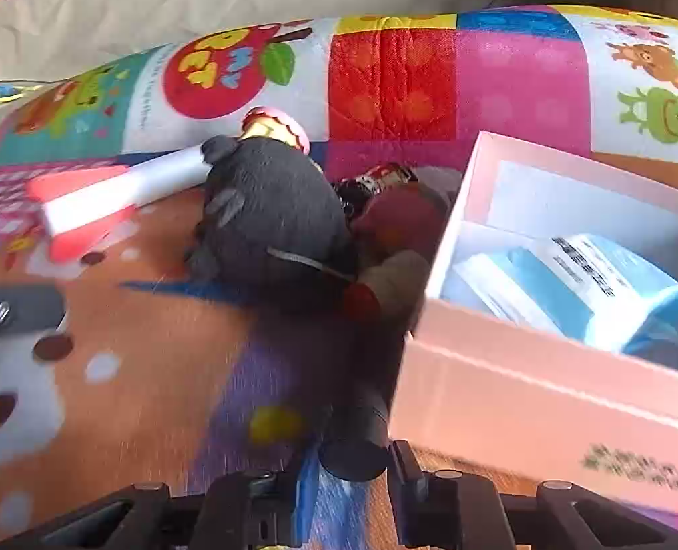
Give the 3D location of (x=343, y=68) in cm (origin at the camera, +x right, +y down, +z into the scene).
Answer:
(0.3, -16.3, 36.8)

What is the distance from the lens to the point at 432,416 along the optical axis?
0.170m

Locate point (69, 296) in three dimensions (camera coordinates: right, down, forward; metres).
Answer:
(-0.148, 0.008, 0.244)

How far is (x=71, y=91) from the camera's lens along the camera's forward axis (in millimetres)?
470

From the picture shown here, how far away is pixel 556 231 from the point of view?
0.307 meters

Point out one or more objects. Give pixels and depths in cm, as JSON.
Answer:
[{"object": "blue-and-white packet", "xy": [578, 289], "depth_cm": 20.2}, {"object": "open pink cardboard box", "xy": [610, 410], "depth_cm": 13.8}]

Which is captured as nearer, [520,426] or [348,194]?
[520,426]

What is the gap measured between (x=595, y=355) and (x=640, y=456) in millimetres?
50

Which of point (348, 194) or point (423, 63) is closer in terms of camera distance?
point (348, 194)

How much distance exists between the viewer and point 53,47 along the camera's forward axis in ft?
3.593

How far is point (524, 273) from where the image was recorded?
221 millimetres

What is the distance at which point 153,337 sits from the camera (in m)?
0.222

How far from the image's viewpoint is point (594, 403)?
0.139 metres

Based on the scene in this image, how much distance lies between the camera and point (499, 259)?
0.764ft

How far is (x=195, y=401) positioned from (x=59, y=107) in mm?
435

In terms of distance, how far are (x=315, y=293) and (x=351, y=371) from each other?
0.045 m

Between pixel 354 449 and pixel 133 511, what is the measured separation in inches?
2.47

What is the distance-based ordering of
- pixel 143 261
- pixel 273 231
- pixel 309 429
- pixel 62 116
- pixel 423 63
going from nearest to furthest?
pixel 309 429, pixel 273 231, pixel 143 261, pixel 423 63, pixel 62 116
